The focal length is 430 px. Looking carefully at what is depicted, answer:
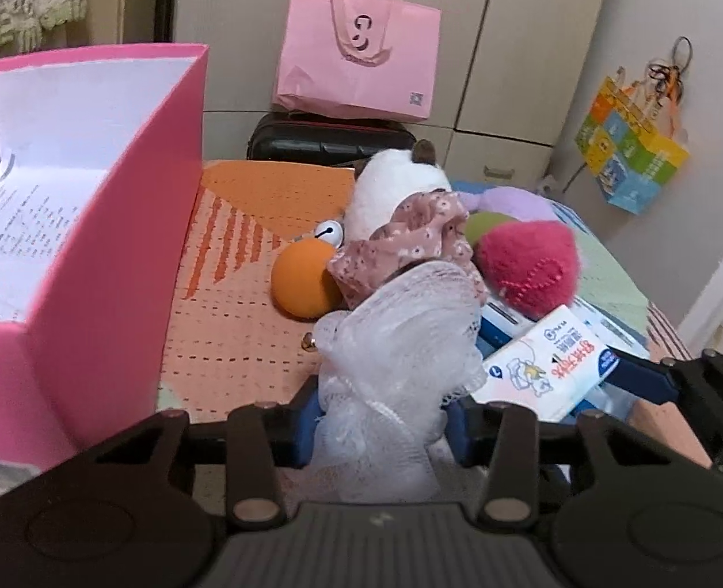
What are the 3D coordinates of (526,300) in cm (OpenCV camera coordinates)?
(9.2, 0.4, 22.7)

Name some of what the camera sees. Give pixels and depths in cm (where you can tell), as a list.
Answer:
- pink floral scrunchie (408,244): 16.7 cm
- white mesh bath pouf (403,356)
- open pink box (103,253): 10.4 cm
- orange ball (305,284): 21.5 cm
- white plush toy (394,186): 24.0 cm

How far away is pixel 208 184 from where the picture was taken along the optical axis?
321 millimetres

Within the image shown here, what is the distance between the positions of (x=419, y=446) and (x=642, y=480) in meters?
0.071

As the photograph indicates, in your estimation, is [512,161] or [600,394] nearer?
[600,394]

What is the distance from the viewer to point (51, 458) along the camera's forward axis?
0.283 ft

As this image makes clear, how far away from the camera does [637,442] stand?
2.94 inches

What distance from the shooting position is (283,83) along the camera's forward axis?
0.752 meters

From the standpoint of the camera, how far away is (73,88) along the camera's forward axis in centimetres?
25.4

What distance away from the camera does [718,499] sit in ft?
0.157

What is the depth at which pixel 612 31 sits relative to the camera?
854mm

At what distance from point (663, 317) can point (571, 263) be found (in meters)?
0.154

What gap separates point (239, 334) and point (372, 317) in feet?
0.369

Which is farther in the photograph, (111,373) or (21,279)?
(21,279)

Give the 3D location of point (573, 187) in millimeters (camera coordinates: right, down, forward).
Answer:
(600, -303, 1093)

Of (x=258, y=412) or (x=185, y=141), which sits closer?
(x=258, y=412)

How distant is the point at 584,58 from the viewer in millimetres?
953

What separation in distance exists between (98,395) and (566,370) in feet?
0.599
